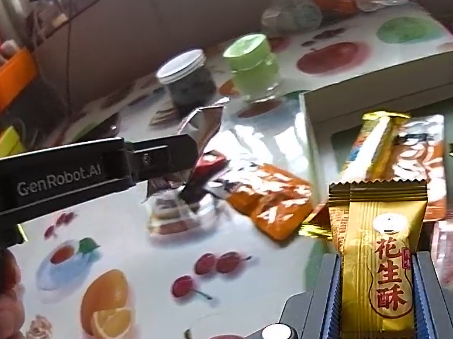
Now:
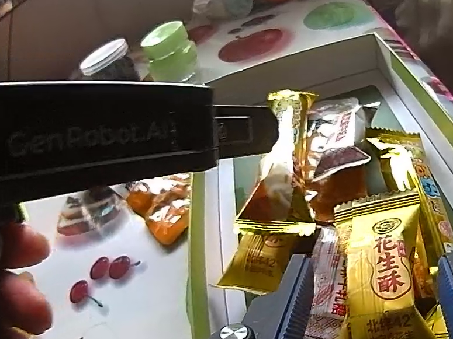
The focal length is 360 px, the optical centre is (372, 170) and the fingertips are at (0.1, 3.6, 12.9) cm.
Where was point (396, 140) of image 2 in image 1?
out of view
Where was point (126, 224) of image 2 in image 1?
[230, 222]
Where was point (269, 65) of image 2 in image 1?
[356, 79]
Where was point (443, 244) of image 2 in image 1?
out of view
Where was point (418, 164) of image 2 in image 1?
out of view
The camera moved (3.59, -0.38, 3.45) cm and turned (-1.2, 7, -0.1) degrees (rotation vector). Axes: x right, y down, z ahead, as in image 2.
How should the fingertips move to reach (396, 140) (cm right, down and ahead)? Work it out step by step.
In image 1: out of view, so can't triangulate
Estimated depth ~ 20.8 cm
Right of the camera = (x - centre x) * depth / focal length = (396 - 372) * 20.8 / 360 = 1.4 cm
Down from the camera = (y - centre y) * depth / focal length = (140 - 170) * 20.8 / 360 = -1.7 cm
From the fingertips = (right, down, depth) - fingertips = (1.4, -1.7, 20.8) - (0.1, 3.6, 12.9) = (1.3, -5.3, 7.9) cm
Between the fingers? no
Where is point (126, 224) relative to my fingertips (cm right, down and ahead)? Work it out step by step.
In image 1: (230, 222)
Lens distortion: too large to triangulate
Estimated depth ~ 21.5 cm
Right of the camera ~ -17.8 cm
Down from the camera ~ 3.9 cm
From the fingertips = (right, down, depth) - fingertips = (-17.8, 3.9, 21.5) - (0.1, 3.6, 12.9) = (-17.9, 0.3, 8.6) cm
Between the fingers? no
